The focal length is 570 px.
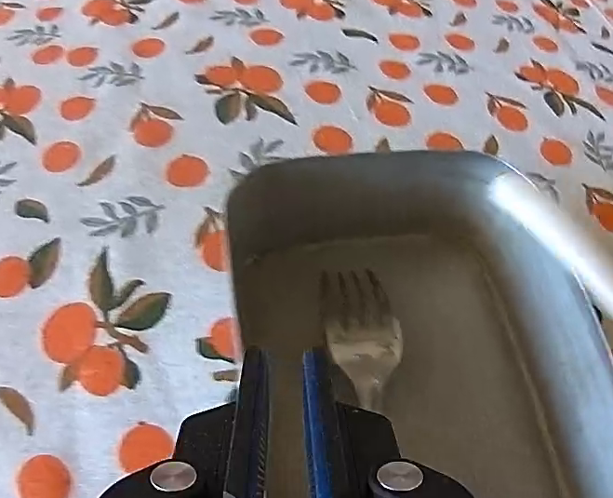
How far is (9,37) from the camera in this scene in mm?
329

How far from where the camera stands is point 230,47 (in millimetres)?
335

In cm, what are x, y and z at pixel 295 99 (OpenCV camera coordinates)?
(-0.6, -8.3, 31.1)

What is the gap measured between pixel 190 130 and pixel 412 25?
0.598 feet

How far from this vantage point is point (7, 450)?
185 mm

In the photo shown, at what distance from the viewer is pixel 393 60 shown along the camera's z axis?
0.343 metres

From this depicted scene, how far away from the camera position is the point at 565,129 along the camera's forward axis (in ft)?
1.056

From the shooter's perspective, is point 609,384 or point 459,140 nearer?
point 609,384

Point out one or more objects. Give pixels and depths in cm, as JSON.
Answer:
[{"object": "fork", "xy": [362, 333], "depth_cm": 20.8}]

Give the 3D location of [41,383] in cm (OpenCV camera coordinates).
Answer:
(-10.3, 5.3, 20.2)

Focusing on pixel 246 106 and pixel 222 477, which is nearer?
pixel 222 477

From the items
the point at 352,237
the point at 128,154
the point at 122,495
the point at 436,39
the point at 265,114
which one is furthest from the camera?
the point at 436,39

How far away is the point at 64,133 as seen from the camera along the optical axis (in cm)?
28.0

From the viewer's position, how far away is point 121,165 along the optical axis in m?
0.271

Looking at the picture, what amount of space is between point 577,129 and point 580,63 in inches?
3.35

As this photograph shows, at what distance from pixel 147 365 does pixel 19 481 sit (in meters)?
0.069

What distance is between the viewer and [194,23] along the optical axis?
13.67 inches

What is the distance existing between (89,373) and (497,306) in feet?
0.565
